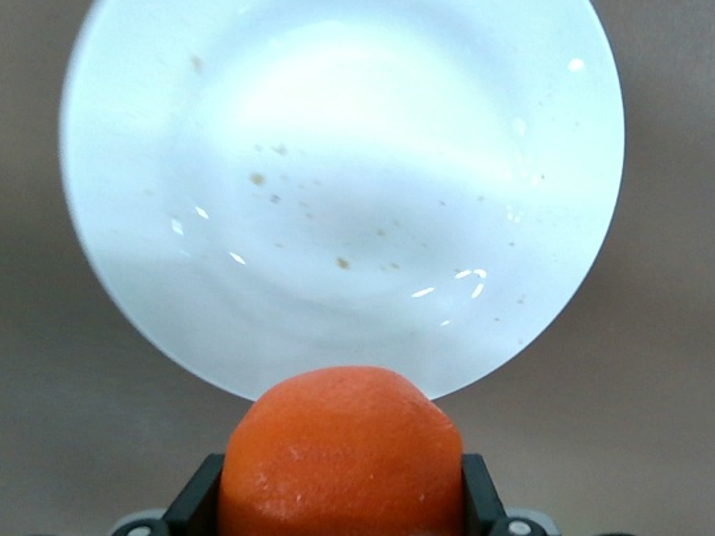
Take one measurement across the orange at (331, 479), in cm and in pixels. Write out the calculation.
Real span ≈ 6.5 cm
Opposite edges: (221, 479), (461, 479)
Span in pixels = 461 − 221 = 240 px
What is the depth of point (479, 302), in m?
0.251
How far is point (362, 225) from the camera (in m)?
0.239
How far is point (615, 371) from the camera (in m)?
0.310
